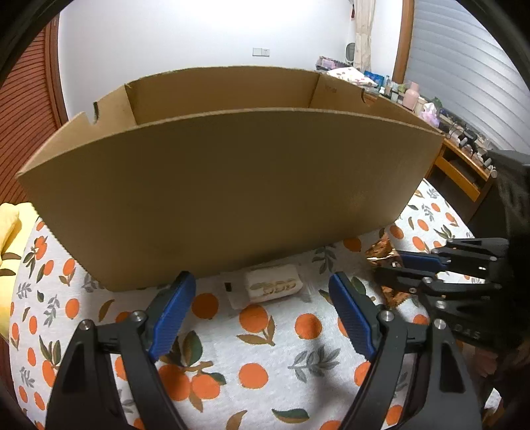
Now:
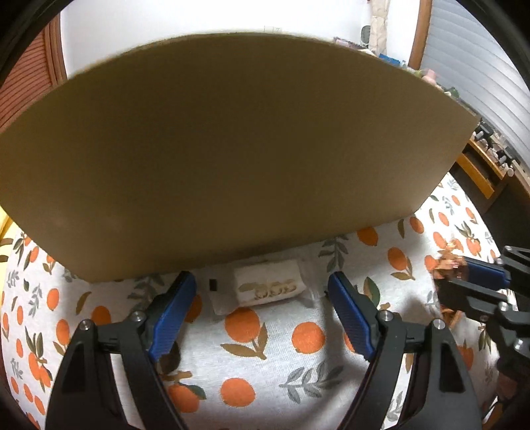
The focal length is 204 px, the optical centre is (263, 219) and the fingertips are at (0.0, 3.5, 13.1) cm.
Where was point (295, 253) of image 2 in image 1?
[294, 259]
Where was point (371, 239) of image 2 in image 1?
[355, 246]
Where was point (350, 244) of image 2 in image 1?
[337, 251]
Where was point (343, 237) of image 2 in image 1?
[331, 245]
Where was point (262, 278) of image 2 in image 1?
[268, 278]
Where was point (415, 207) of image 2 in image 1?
[394, 217]
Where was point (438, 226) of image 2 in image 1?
[417, 231]
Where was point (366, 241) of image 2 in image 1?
[351, 248]
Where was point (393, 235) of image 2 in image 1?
[375, 241]
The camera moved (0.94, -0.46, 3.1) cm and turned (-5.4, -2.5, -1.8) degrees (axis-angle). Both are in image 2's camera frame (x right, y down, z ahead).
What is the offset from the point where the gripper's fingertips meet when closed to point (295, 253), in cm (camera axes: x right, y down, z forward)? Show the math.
Match in image 1: (294, 259)
Lens distortion: small
Without the rotation = (294, 259) rotated by (5.4, 2.5, 1.8) degrees = (302, 241)
Shift in y = 241 - 253 = -12 px
Pixels from centre = 241 - 219 = 22 px
Depth = (focal length · move down - pixels from centre · move ahead) / shift = (204 · (-0.46) - 22 · 3.1) / (-12) = (-93.84 - 68.2) / (-12) = -162.04 / (-12) = 13.5 cm
Right of the camera = (x - centre x) · depth / focal length = (295 - 263) · 13.5 / 204 = 2.1 cm
Down from the camera = (y - centre y) · depth / focal length = (253 - 219) · 13.5 / 204 = 2.2 cm
From the fingertips = (right, down, depth) - fingertips = (2.1, 2.2, 13.5) - (0.0, 3.5, 13.1) = (2.1, -1.3, 0.4) cm
Between the fingers? maybe
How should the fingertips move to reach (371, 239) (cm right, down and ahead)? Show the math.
Match in image 1: (355, 246)
Lens distortion: too large to triangulate
Estimated depth ≈ 14.7 cm
Right of the camera ≈ 8.6 cm
Down from the camera ≈ 1.6 cm
From the fingertips = (right, down, depth) - fingertips = (8.6, 1.6, 14.7) - (0.0, 3.5, 13.1) = (8.6, -1.9, 1.6) cm
Between the fingers? no
